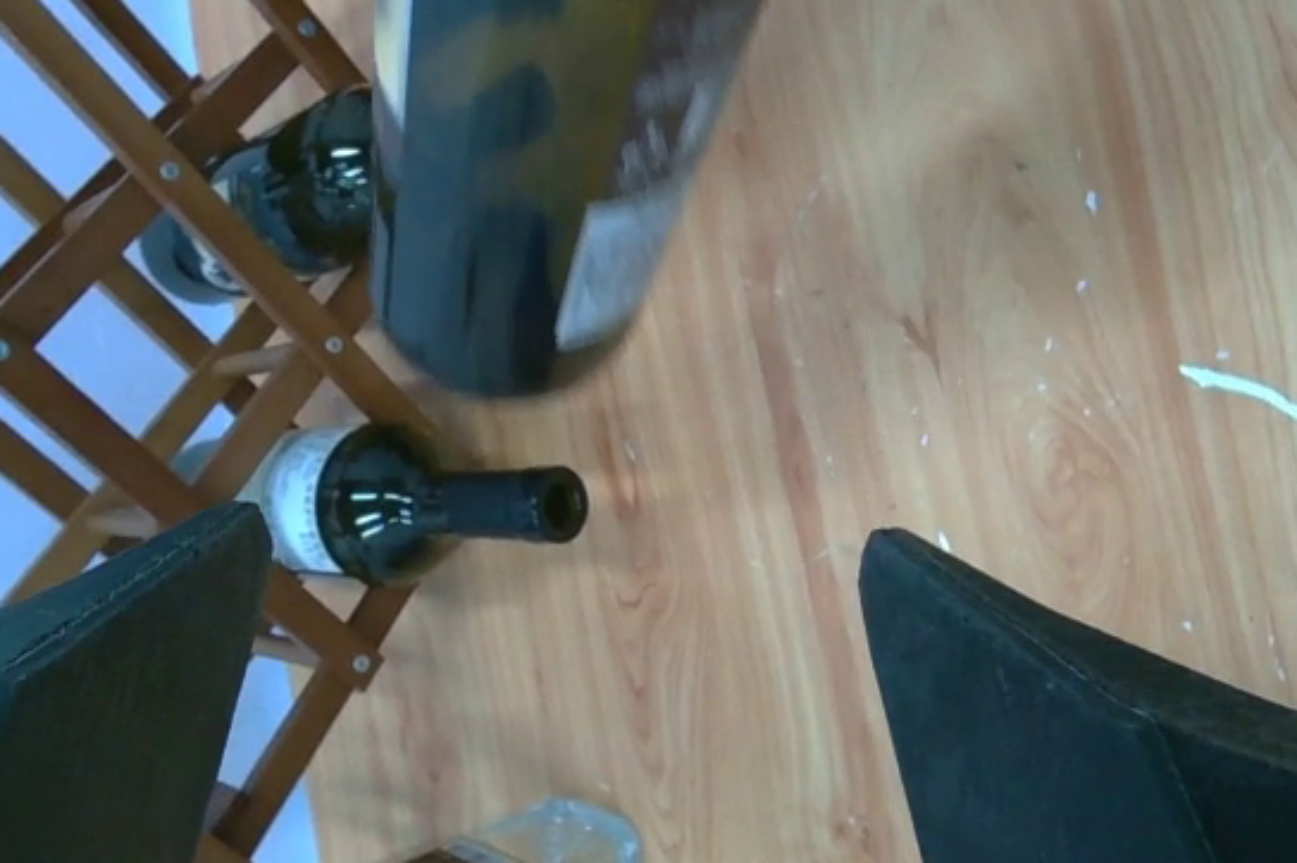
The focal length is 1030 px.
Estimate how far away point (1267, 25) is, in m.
0.29
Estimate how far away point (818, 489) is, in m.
0.40
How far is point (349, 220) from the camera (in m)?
0.46
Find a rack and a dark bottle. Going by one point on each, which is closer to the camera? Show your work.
Rack: at (284, 349), depth: about 50.5 cm
Dark bottle: at (356, 492), depth: about 44.5 cm
Comparison: 44.5 < 50.5
Closer to the camera: dark bottle
